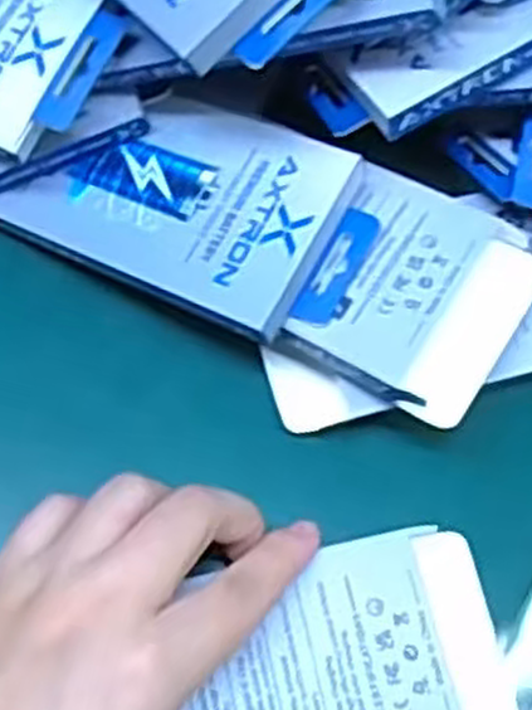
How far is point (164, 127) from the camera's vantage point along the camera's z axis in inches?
14.81

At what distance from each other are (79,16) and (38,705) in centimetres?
22.8

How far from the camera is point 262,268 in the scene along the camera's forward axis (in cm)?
34.4

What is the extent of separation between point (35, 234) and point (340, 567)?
0.163m

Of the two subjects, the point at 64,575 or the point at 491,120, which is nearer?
the point at 64,575

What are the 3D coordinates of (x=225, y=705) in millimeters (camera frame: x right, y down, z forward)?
(-12, 107, 319)

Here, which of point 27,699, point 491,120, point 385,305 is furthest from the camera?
point 491,120

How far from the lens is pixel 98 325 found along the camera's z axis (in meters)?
0.364

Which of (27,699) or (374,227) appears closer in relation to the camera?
(27,699)

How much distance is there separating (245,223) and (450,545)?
0.133 metres

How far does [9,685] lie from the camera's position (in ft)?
0.909

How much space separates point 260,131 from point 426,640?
0.188 metres

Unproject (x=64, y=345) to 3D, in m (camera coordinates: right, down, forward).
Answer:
(-0.073, -0.004, 0.362)

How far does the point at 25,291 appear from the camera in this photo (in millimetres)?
367

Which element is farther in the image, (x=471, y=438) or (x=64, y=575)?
(x=471, y=438)

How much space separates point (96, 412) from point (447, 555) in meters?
0.133

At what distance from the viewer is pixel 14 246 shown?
37.0 centimetres

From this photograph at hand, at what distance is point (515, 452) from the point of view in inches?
14.92

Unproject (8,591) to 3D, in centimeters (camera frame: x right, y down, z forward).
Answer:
(-7.7, 6.9, 30.3)

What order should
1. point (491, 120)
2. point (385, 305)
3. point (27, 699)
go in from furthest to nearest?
point (491, 120) → point (385, 305) → point (27, 699)

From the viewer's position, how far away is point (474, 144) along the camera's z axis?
393mm

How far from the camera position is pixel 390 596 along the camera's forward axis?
0.336 meters

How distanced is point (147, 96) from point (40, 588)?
191 millimetres
